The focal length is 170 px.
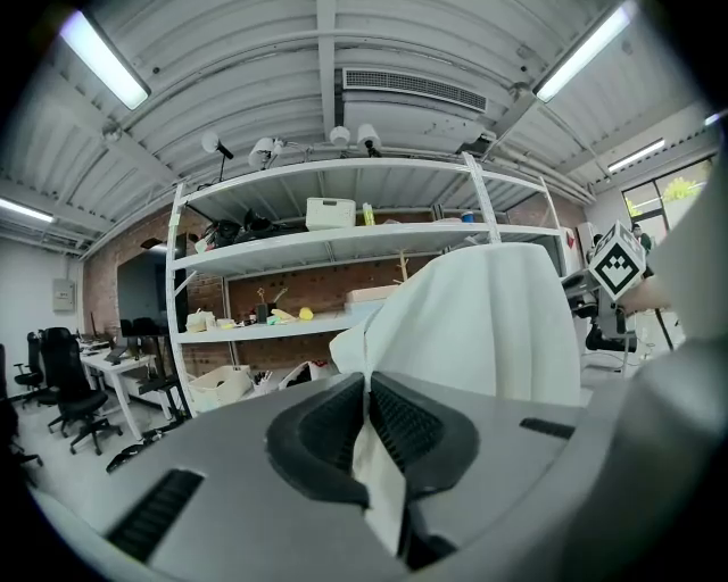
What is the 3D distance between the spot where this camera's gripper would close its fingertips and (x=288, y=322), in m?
0.776

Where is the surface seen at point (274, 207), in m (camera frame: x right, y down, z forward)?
(-0.658, -0.615, 1.111)

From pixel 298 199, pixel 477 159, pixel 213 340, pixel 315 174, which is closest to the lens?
pixel 213 340

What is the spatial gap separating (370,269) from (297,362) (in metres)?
1.001

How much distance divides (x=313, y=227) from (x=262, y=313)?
0.559m

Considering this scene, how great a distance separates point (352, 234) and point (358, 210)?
2.451 feet

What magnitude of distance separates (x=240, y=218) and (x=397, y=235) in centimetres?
122.1

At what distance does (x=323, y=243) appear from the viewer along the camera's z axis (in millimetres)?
860

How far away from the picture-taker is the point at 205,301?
4.118 feet

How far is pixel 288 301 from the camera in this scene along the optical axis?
135.3 centimetres

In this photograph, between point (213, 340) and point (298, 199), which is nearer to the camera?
point (213, 340)

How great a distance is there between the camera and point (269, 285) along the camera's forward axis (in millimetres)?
1336

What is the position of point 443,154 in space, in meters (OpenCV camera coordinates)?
(0.823, -1.427, 1.416)

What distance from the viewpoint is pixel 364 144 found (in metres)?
0.921

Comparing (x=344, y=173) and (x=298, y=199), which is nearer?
(x=344, y=173)

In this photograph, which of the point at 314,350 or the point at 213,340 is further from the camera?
the point at 314,350

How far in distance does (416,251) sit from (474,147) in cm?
154.5

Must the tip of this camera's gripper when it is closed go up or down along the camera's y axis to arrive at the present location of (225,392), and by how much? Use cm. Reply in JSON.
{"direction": "down", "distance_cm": 47.7}

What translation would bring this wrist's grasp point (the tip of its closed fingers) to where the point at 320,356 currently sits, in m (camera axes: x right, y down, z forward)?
(-0.375, 0.500, 1.257)

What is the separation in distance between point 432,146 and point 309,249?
167.4 centimetres

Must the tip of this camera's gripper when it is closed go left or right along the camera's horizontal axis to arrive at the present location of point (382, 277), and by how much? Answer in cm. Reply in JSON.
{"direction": "right", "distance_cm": 15.2}

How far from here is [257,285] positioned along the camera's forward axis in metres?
1.321

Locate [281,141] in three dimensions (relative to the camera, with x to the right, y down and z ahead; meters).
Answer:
(-0.487, -0.885, 0.767)

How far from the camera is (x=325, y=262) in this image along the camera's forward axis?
1.325 meters

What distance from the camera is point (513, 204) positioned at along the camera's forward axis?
135.0 cm

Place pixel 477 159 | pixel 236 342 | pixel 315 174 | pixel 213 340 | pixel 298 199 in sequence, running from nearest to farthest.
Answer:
pixel 213 340, pixel 315 174, pixel 298 199, pixel 236 342, pixel 477 159

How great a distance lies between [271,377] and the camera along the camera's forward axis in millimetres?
840
